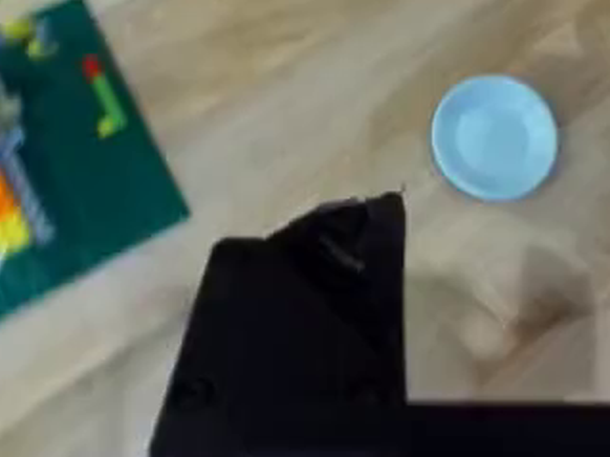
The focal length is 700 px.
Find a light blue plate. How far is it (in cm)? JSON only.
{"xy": [494, 123], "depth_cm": 44.2}
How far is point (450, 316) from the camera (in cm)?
41.3
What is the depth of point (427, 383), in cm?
40.2
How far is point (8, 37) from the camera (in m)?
0.43
